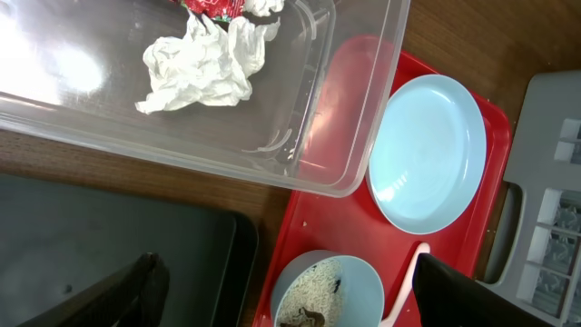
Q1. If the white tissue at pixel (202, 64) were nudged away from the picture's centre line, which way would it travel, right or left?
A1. left

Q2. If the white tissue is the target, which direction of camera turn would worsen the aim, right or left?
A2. right

